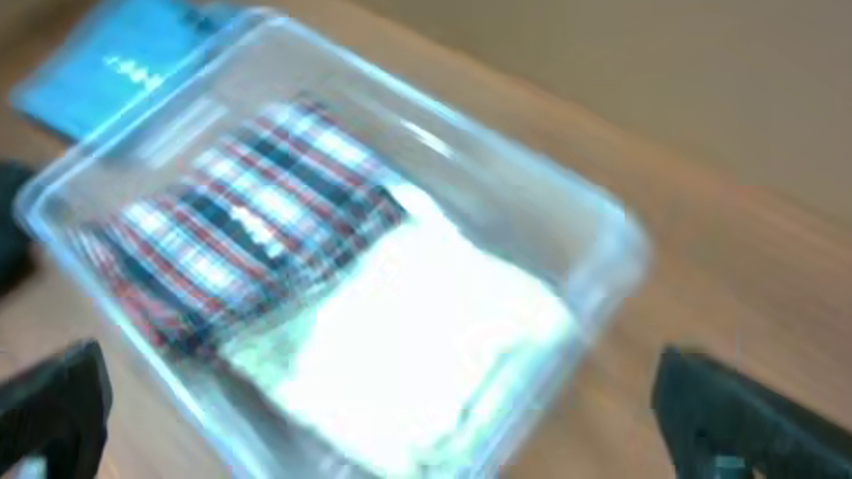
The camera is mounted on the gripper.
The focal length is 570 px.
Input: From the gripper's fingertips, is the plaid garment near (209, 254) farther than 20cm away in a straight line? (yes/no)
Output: Yes
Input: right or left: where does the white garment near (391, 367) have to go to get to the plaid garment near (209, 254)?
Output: Left
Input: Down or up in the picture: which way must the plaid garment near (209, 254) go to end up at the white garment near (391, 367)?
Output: Down
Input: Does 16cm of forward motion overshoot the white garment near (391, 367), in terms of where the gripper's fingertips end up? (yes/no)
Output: No
